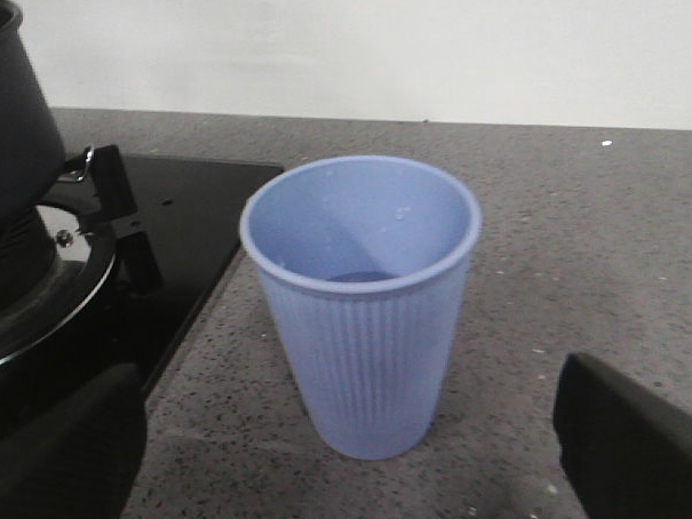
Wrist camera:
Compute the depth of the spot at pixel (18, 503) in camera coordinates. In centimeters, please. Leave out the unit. 7.5
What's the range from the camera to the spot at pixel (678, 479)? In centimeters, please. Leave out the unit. 7.8
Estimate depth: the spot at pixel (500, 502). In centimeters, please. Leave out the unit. 22.0
